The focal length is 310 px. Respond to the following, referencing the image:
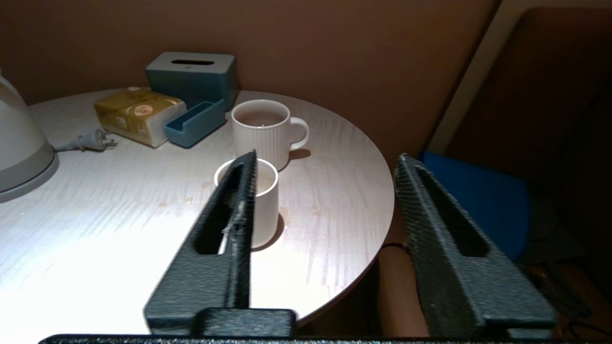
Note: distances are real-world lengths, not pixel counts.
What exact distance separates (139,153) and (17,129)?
0.16 meters

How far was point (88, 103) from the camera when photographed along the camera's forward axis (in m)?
0.68

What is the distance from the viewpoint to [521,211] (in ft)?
2.58

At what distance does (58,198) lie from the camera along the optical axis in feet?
1.50

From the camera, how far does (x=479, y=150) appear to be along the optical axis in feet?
2.71

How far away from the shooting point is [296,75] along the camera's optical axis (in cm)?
75.8

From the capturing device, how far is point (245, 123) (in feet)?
1.74

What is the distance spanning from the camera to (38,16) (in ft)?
2.14

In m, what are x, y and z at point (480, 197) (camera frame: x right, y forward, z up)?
(0.453, 0.791, -0.067)

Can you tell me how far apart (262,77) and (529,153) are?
733 mm

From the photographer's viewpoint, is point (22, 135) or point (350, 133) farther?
point (350, 133)

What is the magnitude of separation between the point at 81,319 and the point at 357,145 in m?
0.49

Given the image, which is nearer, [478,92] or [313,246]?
[313,246]

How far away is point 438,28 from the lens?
68.7 centimetres

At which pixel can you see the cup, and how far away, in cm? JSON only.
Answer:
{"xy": [265, 206], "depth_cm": 34.7}

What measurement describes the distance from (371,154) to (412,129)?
14.18 inches

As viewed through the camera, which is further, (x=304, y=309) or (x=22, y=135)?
(x=22, y=135)

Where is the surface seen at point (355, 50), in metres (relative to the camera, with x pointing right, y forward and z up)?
(0.115, 0.717, 0.284)
